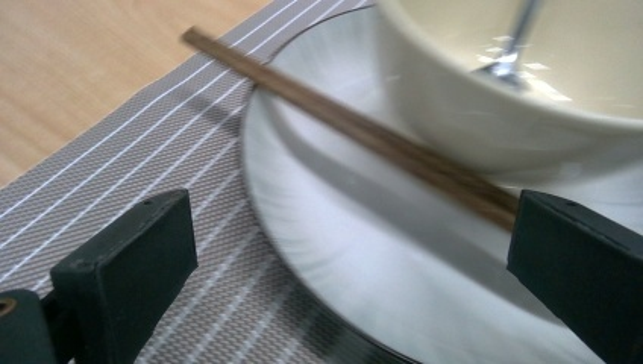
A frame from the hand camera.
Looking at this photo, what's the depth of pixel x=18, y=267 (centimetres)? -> About 12.5 centimetres.
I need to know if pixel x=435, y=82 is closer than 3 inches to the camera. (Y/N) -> N.
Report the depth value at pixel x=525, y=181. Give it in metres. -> About 0.107 metres.
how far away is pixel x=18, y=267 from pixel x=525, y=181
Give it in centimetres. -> About 18.5 centimetres.
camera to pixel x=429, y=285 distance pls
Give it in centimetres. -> About 11.8 centimetres.
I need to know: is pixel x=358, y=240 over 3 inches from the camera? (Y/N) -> Y.
